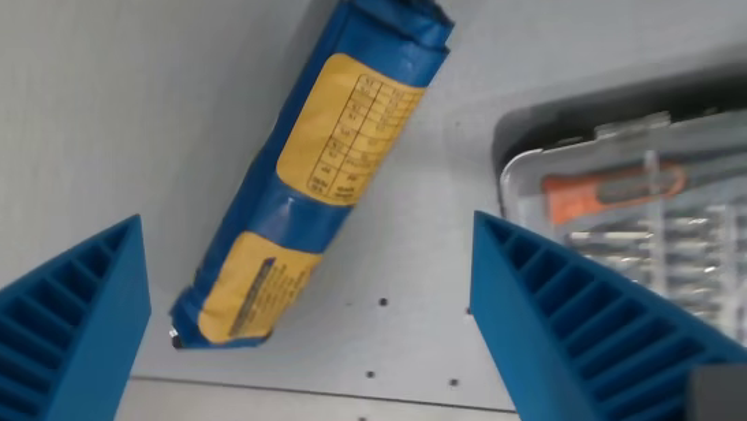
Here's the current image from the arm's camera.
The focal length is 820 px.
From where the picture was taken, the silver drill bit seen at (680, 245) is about 31.1 centimeters away.
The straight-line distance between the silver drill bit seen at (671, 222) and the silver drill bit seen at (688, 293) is 3.5 centimeters.
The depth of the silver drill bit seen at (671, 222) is 30.6 centimeters.
